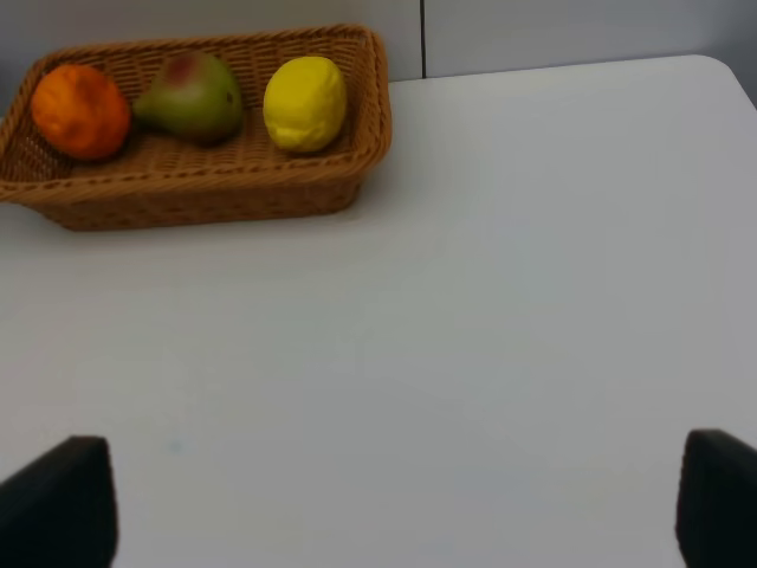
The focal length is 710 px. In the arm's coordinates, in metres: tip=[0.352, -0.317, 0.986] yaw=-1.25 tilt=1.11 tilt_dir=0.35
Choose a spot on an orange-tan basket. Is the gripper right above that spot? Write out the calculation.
Orange-tan basket: pixel (202, 195)
Spot straight below the gripper: below the picture
Offset right in the picture ≈ -0.142 m
Offset up in the picture ≈ 0.335 m
Picture right, in the arm's axes = (cos(yaw), sin(yaw)) = (cos(-1.25), sin(-1.25)) = (0.315, -0.949)
Picture up, in the arm's axes = (-sin(yaw), cos(yaw)) = (0.949, 0.315)
Move = offset right · picture right + offset up · picture up = -0.142 · (0.315, -0.949) + 0.335 · (0.949, 0.315) = (0.273, 0.240) m
Target = tip + move = (0.352, -0.317) + (0.273, 0.240) = (0.625, -0.077) m
Length of the move = √(0.273² + 0.240²) = 0.363 m
Lined up (within 0.02 m)? 0.363 ≥ 0.02, so no
